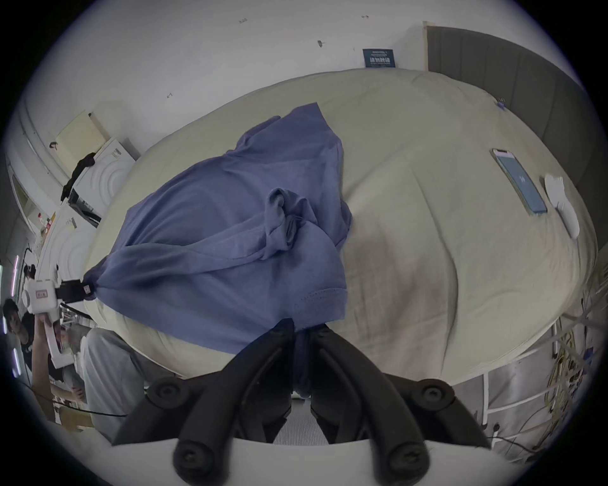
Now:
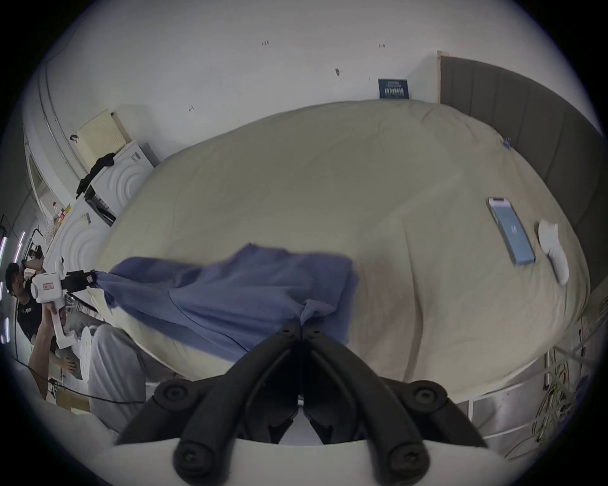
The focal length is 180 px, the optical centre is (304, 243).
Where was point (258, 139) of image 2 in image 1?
[240, 112]
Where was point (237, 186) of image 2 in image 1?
[220, 154]
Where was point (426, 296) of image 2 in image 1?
[453, 242]
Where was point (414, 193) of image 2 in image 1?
[416, 140]
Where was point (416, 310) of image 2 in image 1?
[446, 259]
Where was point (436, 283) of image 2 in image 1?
[460, 227]
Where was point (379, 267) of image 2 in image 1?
[393, 213]
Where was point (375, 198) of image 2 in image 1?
[376, 145]
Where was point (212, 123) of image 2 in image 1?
[191, 107]
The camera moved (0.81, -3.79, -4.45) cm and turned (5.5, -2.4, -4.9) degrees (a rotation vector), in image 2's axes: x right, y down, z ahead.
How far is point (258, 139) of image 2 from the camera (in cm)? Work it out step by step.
Same point in image 1: (240, 112)
Lens distortion: too large to triangulate
Depth by eye ≈ 60.1 cm
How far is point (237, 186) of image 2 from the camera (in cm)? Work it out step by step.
Same point in image 1: (220, 154)
Lens distortion: too large to triangulate
Depth by eye ≈ 41.1 cm
